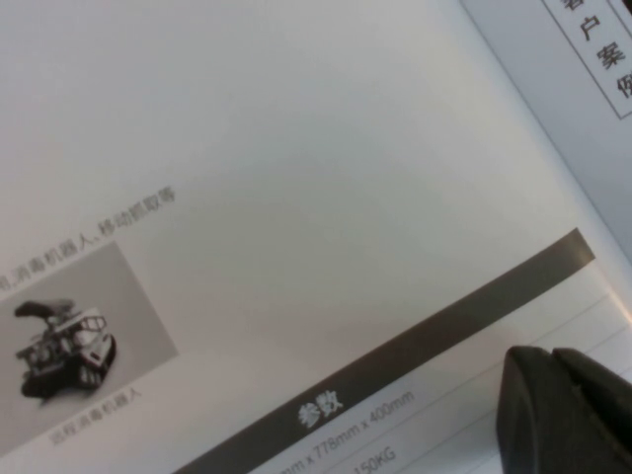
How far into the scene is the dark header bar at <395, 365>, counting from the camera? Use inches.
The dark header bar at <395, 365> has a depth from the camera of 4.8 in.

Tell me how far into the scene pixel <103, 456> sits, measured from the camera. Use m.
Looking through the camera, pixel <103, 456> is about 0.116 m away.

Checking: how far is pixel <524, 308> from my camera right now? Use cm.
From where the picture was taken, pixel <524, 308> is about 12.6 cm away.

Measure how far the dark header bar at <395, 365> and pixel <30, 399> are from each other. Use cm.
Measured point to point, the dark header bar at <395, 365> and pixel <30, 399> are 7.2 cm apart.

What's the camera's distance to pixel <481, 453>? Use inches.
The camera is separated from pixel <481, 453> by 4.7 in.

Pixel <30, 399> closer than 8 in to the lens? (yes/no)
yes

